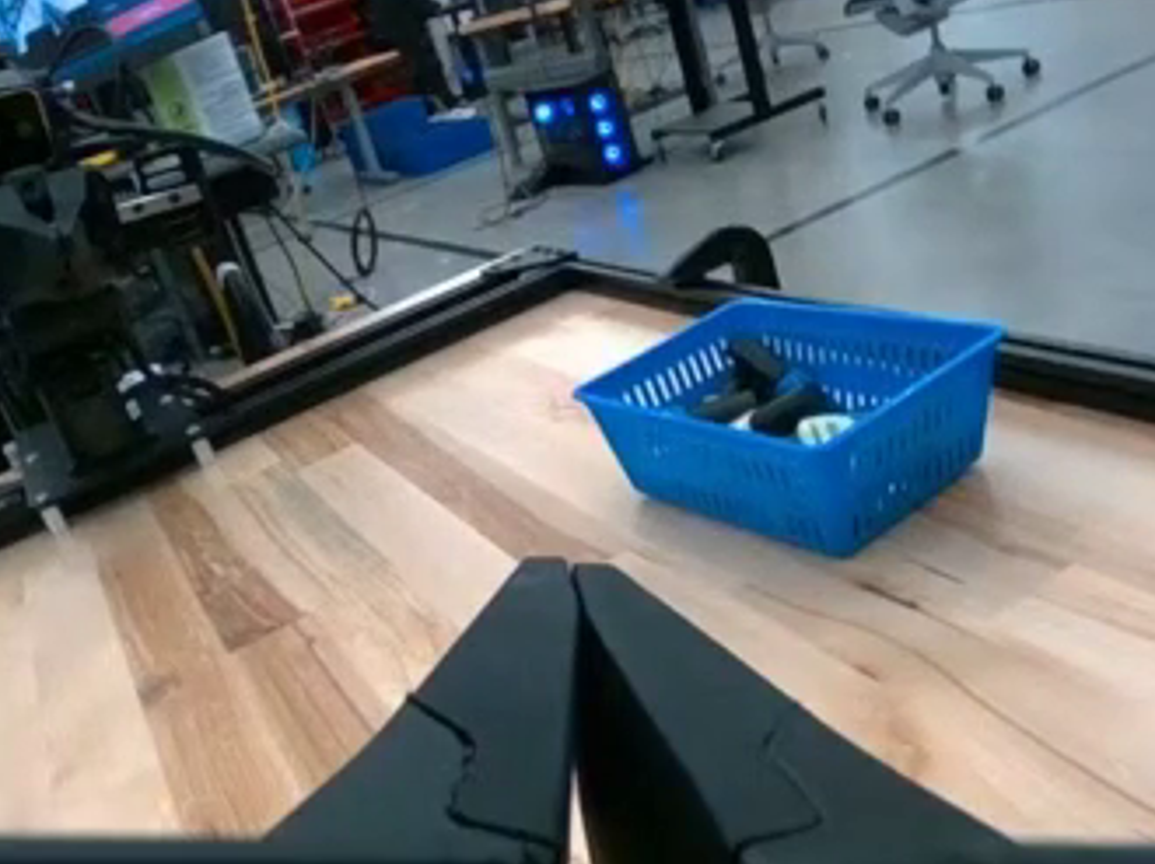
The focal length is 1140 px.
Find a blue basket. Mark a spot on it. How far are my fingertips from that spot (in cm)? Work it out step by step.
Where the fingertips would meet: at (575, 609), depth ≈ 10.9 cm
Blue basket: at (869, 491), depth ≈ 43.3 cm
Forward = object depth − fingertip depth = 43.3 − 10.9 = 32.4 cm
Right of the fingertips ≈ 14.4 cm
Down from the fingertips ≈ 1.0 cm
Straight-line distance = √(forward² + right² + down²) = √(32.4² + 14.4² + 1.0²) = 35.5 cm
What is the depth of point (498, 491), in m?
0.59
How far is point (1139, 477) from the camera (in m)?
0.43
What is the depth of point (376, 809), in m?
0.06
